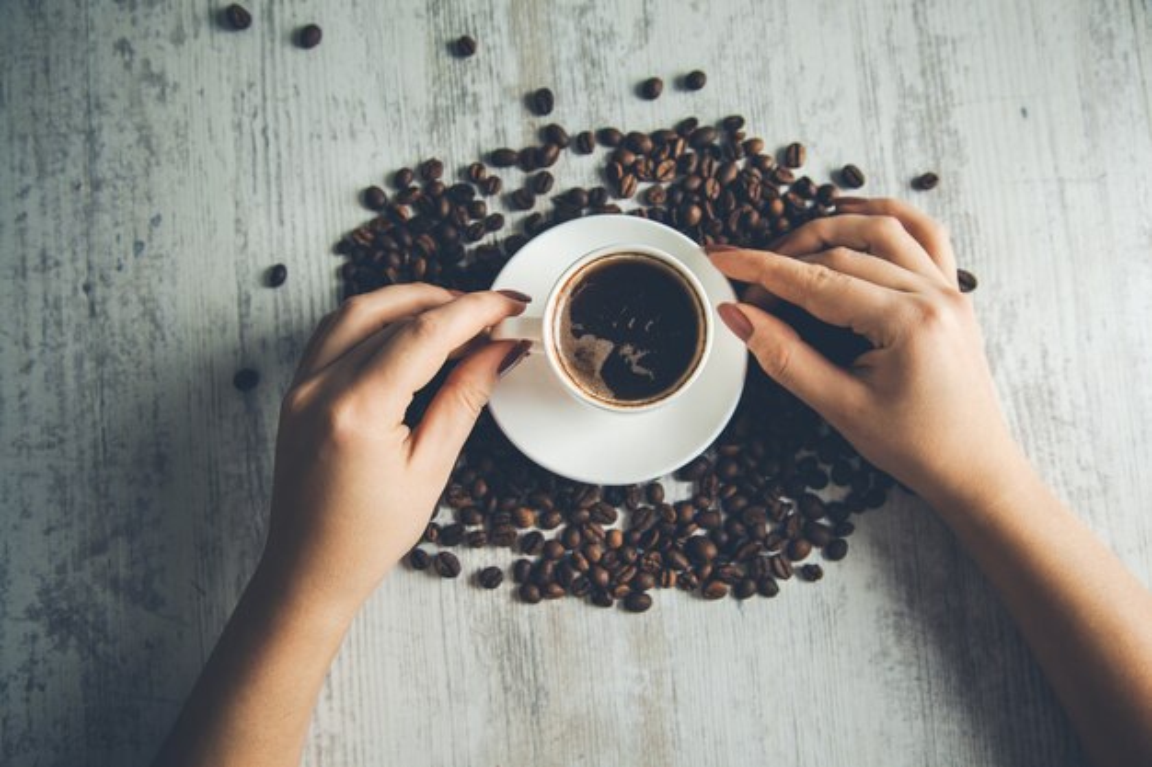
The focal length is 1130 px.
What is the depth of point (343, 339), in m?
0.544
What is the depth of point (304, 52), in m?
0.622
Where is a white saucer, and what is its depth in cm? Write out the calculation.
Position in the image: (591, 425)
Edges: (597, 216), (624, 482)
Size in pixels = sqrt((624 - 597)^2 + (482 - 216)^2) = 267 px
Real size: about 12.9 cm
Depth = focal length * real size / size in pixels = 1130 * 12.9 / 267 = 54.6 cm
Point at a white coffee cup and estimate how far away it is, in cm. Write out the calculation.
Position in the image: (551, 324)
Edges: (492, 335), (711, 317)
Size in pixels = sqrt((711 - 492)^2 + (335 - 317)^2) = 220 px
Real size: about 9.8 cm
Depth = focal length * real size / size in pixels = 1130 * 9.8 / 220 = 50.3 cm
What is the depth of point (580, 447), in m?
0.544
